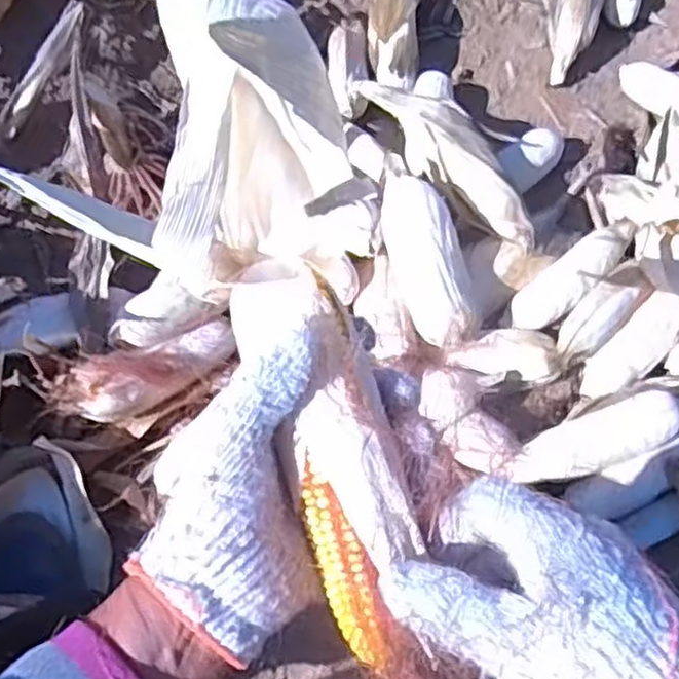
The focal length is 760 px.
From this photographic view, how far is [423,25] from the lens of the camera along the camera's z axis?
1099 mm

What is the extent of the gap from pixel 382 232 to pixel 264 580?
1.894ft

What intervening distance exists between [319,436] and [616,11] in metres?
1.014

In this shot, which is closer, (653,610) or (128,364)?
(653,610)

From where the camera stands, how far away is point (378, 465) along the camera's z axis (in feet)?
1.030

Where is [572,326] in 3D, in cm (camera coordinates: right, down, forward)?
(25.2, -1.4, 82.5)

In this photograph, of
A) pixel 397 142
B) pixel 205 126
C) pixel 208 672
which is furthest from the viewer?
pixel 397 142

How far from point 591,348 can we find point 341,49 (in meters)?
0.502

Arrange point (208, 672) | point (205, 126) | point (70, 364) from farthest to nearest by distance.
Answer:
point (70, 364), point (208, 672), point (205, 126)

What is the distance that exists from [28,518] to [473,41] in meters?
0.854

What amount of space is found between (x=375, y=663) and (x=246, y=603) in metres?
0.057

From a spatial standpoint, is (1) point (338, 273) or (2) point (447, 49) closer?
(1) point (338, 273)

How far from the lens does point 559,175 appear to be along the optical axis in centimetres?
97.7

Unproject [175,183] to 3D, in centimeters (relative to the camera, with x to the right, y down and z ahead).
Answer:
(-5.4, -5.1, 25.3)

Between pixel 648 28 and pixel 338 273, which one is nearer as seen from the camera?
pixel 338 273

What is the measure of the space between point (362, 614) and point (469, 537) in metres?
0.054

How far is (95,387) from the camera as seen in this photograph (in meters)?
0.765

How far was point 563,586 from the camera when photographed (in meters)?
0.268

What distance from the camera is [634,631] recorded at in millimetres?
257

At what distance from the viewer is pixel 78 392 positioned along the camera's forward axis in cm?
76.3

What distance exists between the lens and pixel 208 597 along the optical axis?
0.967ft

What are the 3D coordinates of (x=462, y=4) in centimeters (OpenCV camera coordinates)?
(18.1, -49.2, 112.6)

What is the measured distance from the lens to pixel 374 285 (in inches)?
32.84
